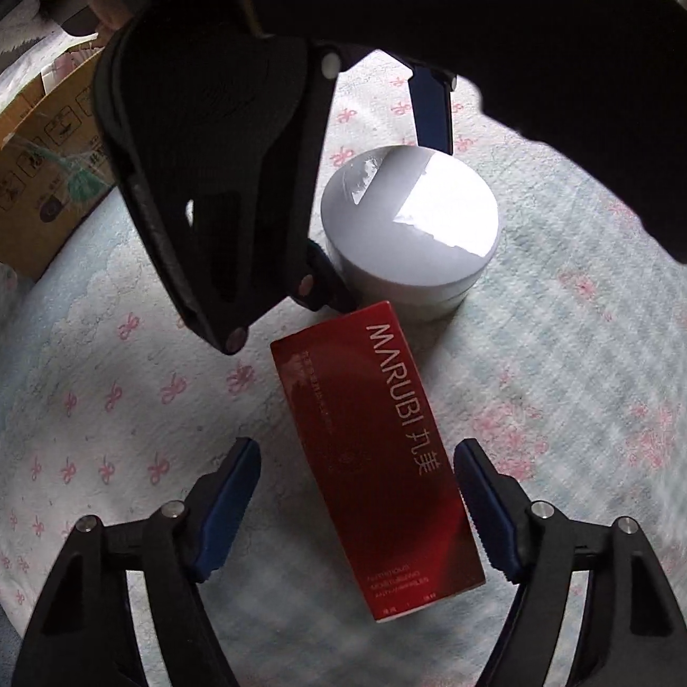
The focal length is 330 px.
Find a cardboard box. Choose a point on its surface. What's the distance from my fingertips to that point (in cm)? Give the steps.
Where the fingertips would meet: pixel (354, 444), depth ≈ 12.9 cm
Cardboard box: pixel (376, 454), depth ≈ 10.0 cm
Forward = object depth − fingertip depth = 10.0 − 12.9 = -2.9 cm
Right of the fingertips ≈ 0.7 cm
Down from the fingertips ≈ -0.5 cm
Straight-line distance = √(forward² + right² + down²) = √((-2.9)² + 0.7² + (-0.5)²) = 3.0 cm
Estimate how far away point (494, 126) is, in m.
0.161
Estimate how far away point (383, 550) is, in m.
0.094
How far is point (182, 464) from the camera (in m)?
0.123
